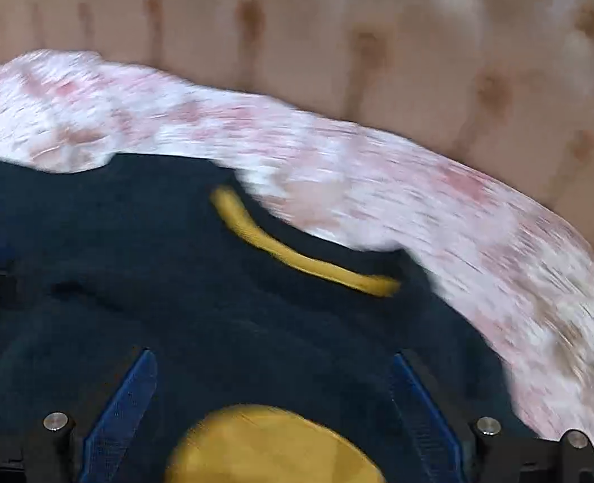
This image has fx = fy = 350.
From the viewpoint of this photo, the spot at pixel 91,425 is 6.0 centimeters away.
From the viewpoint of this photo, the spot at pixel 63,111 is 25.6 centimeters away.
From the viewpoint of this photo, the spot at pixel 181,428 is 12.4 centimeters away.
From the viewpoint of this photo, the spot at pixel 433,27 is 25.9 centimeters away.
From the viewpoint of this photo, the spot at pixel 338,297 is 17.9 centimeters away.
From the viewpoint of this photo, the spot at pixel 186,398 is 13.3 centimeters away.
